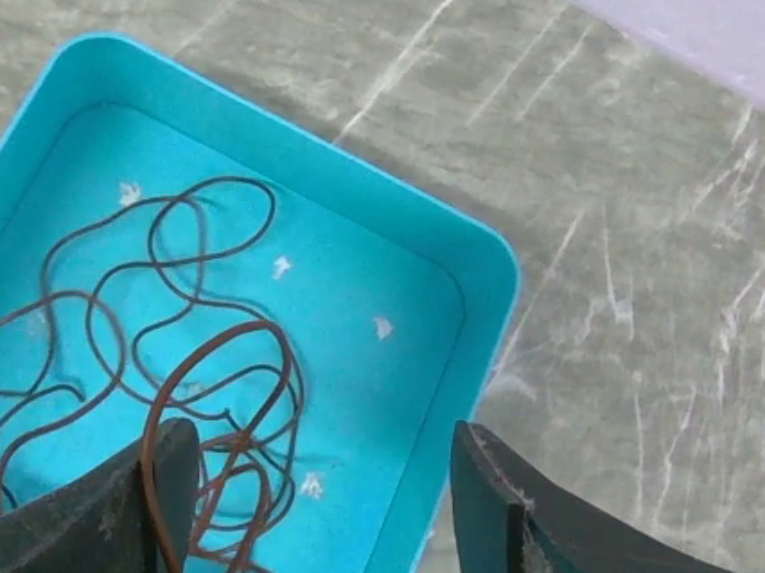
axial distance tip to the teal tray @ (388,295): 15 cm
the teal tray lateral side vs the fingertips: right
